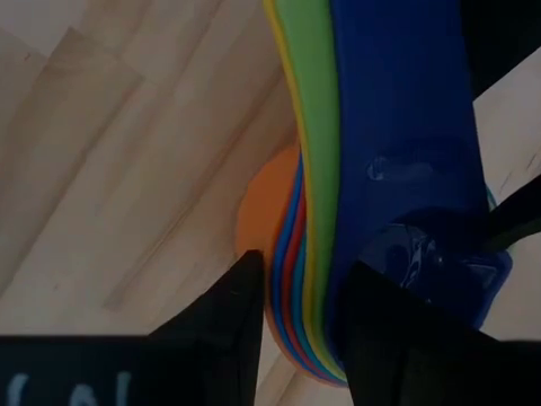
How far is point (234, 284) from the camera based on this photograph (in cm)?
8.0

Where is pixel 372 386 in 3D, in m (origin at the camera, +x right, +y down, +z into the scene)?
(0.021, 0.037, 0.073)

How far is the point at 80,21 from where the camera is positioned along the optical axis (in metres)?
0.116

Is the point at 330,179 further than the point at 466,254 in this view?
No

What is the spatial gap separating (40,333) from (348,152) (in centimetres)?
12.2

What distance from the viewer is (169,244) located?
14.0 cm

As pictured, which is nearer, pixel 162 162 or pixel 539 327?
pixel 162 162

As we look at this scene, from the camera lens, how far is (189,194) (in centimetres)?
13.9

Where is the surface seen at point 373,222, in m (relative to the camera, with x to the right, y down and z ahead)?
(0.024, 0.005, 0.087)

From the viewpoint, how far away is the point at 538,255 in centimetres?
23.8

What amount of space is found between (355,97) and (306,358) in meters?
0.070

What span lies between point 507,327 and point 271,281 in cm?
22.0

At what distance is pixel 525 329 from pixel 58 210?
290 millimetres

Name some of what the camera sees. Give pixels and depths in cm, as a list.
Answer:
- orange cup (260, 209): 12.1 cm
- dark blue cup (400, 134): 8.4 cm

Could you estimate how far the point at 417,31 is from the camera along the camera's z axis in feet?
0.267

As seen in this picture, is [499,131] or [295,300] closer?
[295,300]

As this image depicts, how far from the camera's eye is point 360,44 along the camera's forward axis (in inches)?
3.02

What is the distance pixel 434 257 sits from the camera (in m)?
0.107
